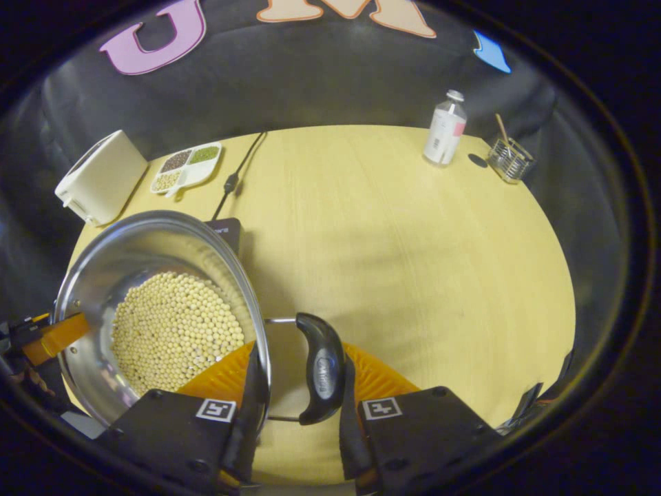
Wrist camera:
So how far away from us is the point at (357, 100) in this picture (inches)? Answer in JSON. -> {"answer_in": 14.4}
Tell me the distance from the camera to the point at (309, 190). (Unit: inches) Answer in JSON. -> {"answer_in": 11.5}
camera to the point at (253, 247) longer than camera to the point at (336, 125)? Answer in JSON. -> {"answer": false}
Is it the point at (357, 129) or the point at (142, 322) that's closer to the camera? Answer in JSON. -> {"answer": "point at (142, 322)"}
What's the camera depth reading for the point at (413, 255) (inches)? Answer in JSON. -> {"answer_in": 9.8}
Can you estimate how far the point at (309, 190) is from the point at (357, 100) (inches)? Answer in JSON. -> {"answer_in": 11.5}
